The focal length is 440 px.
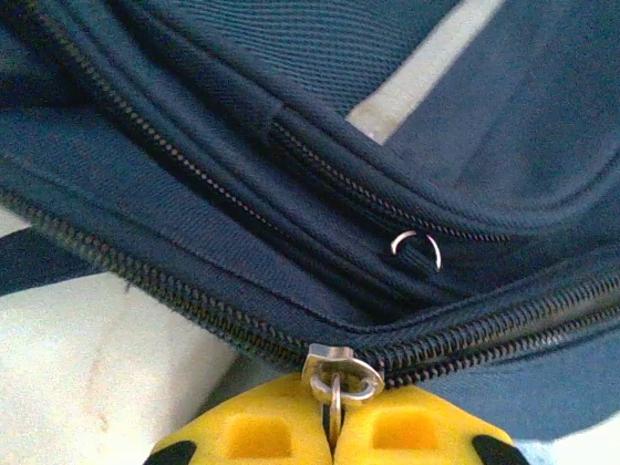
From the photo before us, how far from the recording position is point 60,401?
0.15 metres

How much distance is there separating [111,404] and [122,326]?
0.03 meters

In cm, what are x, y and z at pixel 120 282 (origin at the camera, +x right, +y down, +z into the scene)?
(-7.5, 2.0, 17.5)

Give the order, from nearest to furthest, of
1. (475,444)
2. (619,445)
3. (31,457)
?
(475,444)
(31,457)
(619,445)

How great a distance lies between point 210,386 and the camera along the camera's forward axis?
0.610ft

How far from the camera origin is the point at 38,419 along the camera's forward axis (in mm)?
151

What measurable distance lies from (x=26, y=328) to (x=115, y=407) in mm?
43

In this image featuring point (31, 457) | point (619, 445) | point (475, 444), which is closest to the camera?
point (475, 444)

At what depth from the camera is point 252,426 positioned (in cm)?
7.2

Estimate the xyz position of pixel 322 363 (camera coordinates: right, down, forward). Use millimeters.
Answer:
(2, 22, 74)

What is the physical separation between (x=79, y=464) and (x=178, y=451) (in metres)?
0.12

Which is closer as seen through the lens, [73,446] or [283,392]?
[283,392]

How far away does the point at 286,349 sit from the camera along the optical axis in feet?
0.27

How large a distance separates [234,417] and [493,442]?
0.131 feet

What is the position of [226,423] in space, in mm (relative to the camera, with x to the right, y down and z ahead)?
(-13, 30, 69)

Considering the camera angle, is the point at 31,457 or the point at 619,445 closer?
the point at 31,457

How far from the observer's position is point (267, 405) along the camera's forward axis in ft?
0.24

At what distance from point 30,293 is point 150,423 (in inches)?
2.57

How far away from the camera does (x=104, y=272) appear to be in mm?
172

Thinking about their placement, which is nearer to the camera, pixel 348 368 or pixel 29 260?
pixel 348 368

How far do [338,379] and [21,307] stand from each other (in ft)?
0.43

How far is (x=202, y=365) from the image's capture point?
18.6 cm

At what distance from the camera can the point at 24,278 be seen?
156 millimetres
